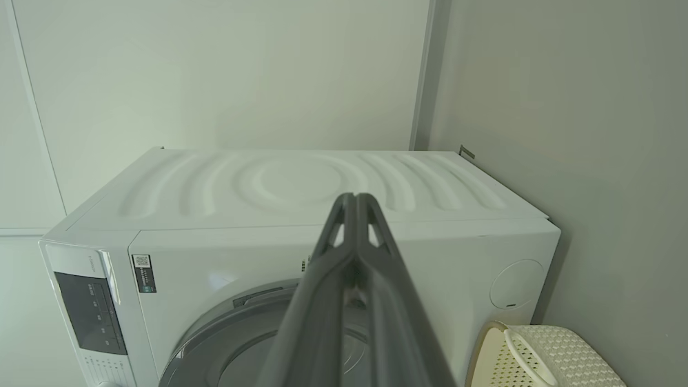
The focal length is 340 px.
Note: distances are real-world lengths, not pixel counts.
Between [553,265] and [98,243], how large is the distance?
0.713m

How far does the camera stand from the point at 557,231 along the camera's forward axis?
21.05 inches

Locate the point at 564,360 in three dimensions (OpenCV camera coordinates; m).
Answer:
(0.302, 0.229, 0.452)

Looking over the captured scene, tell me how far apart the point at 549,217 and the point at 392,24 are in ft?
2.148

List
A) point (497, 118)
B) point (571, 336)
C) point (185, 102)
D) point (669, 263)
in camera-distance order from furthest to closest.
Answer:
point (185, 102), point (497, 118), point (571, 336), point (669, 263)

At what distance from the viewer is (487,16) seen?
2.634ft

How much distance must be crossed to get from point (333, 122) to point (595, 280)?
0.736m

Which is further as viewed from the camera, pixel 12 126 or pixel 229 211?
pixel 12 126

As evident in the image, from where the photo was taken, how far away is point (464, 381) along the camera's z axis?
23.35 inches

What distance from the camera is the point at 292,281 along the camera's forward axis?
1.561ft

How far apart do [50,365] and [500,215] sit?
5.206 feet

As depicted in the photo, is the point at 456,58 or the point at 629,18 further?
the point at 456,58

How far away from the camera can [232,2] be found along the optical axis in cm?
86.2

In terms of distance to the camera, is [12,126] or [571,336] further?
[12,126]

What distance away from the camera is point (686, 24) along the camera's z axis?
37.9 cm

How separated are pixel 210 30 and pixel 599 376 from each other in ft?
3.475

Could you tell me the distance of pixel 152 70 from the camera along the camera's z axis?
88.8 centimetres

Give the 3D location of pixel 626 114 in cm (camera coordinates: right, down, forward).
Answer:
(38.6, -10.9, 45.5)

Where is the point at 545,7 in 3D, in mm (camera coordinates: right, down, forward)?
(368, -341, 612)

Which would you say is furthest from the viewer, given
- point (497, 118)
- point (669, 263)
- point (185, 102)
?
point (185, 102)

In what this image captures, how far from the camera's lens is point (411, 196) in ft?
2.009

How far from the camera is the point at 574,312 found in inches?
20.47

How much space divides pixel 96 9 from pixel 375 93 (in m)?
0.745
